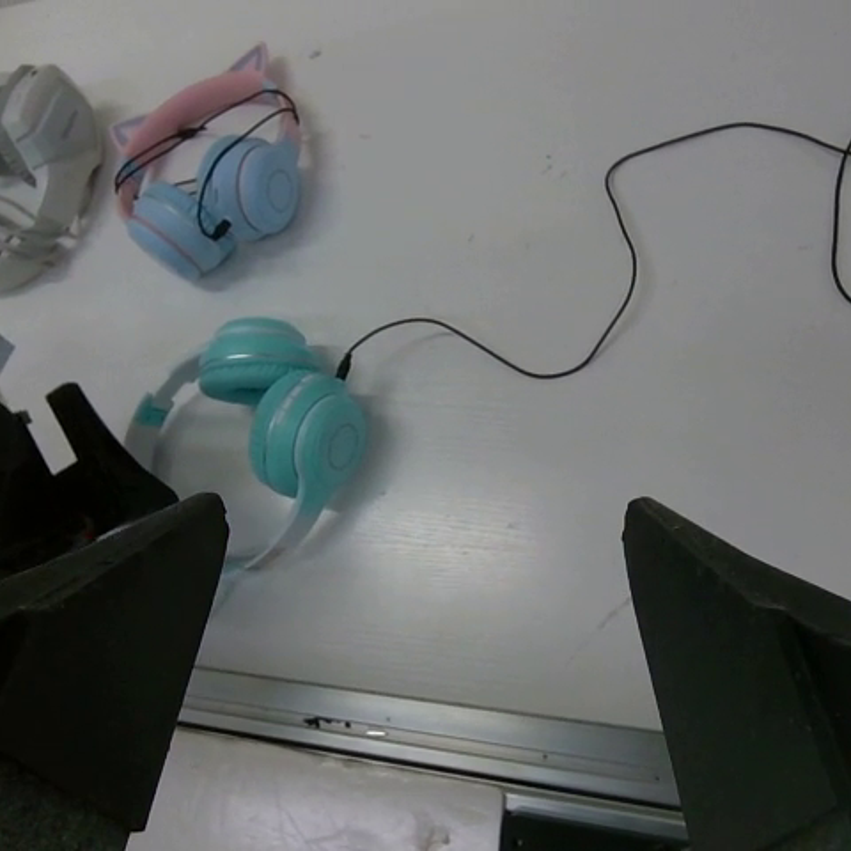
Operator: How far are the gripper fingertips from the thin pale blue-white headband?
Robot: About 36.0 cm
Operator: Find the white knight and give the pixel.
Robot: Not found
